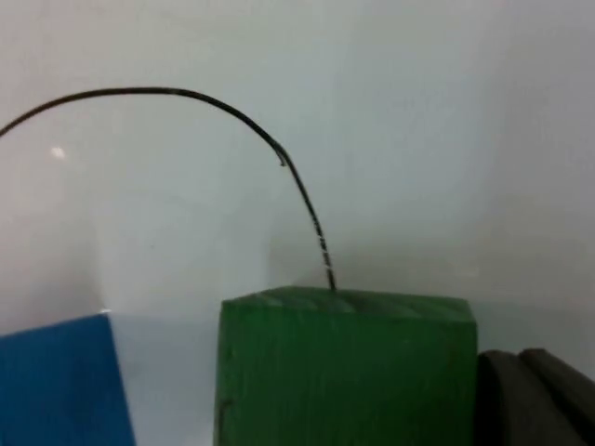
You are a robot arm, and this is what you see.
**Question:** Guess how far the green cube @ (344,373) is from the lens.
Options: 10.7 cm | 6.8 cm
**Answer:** 10.7 cm

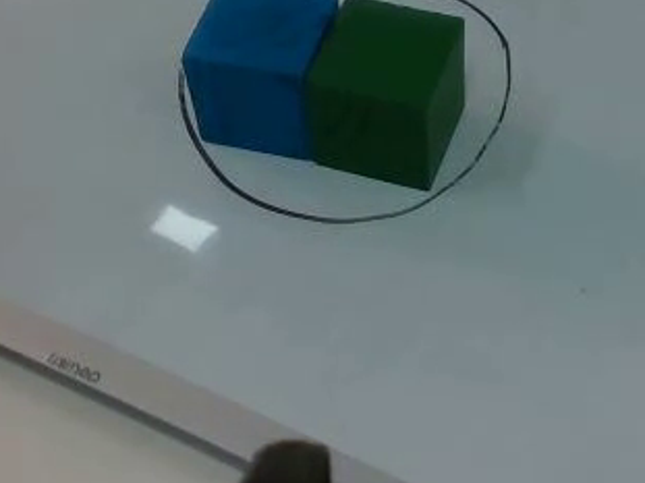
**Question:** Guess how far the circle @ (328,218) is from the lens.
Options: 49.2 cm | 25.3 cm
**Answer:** 49.2 cm

